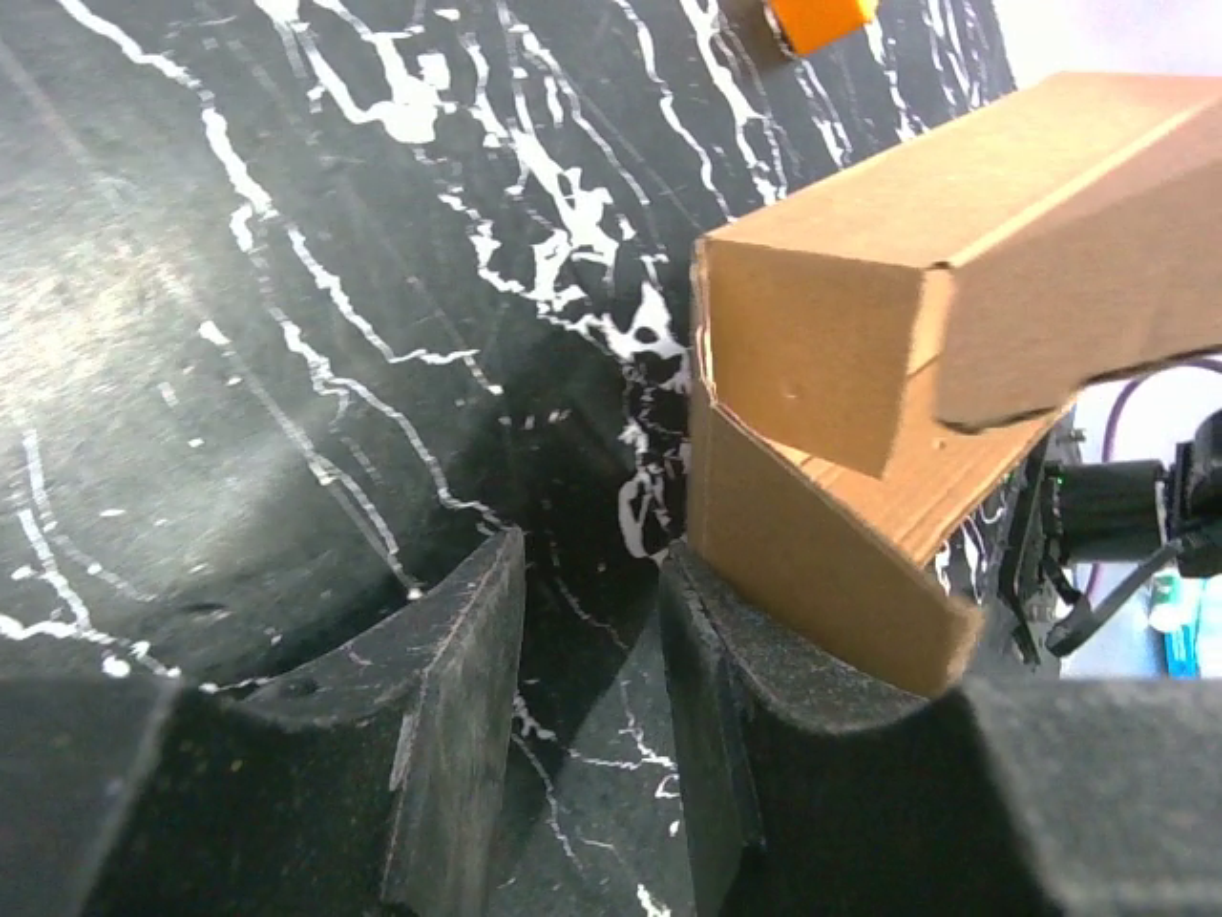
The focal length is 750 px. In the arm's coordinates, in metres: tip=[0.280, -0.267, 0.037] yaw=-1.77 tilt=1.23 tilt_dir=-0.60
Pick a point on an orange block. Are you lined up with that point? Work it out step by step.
Orange block: pixel (816, 33)
Spot straight below the gripper: (588, 558)
Error right in the image ≈ 0.123 m
Error up in the image ≈ 0.197 m
Image right, in the arm's axes = (cos(yaw), sin(yaw)) = (cos(-1.77), sin(-1.77)) = (-0.198, -0.980)
Image up, in the arm's axes = (-sin(yaw), cos(yaw)) = (0.980, -0.198)
Move = error right × image right + error up × image up = 0.123 × (-0.198, -0.980) + 0.197 × (0.980, -0.198) = (0.169, -0.160) m
Target = tip + move = (0.280, -0.267) + (0.169, -0.160) = (0.449, -0.427) m
Distance to move = √(0.169² + (-0.160)²) = 0.233 m
Lined up (within 0.02 m)? 0.233 ≥ 0.02, so no
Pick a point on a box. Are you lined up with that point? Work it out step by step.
Box: pixel (905, 319)
Spot straight below the gripper: (588, 558)
Error right in the image ≈ 0.007 m
Error up in the image ≈ 0.036 m
Image right, in the arm's axes = (cos(yaw), sin(yaw)) = (cos(-1.77), sin(-1.77)) = (-0.198, -0.980)
Image up, in the arm's axes = (-sin(yaw), cos(yaw)) = (0.980, -0.198)
Move = error right × image right + error up × image up = 0.007 × (-0.198, -0.980) + 0.036 × (0.980, -0.198) = (0.034, -0.014) m
Target = tip + move = (0.280, -0.267) + (0.034, -0.014) = (0.314, -0.281) m
Distance to move = √(0.034² + (-0.014)²) = 0.037 m
Lined up (within 0.02 m)? 0.037 ≥ 0.02, so no
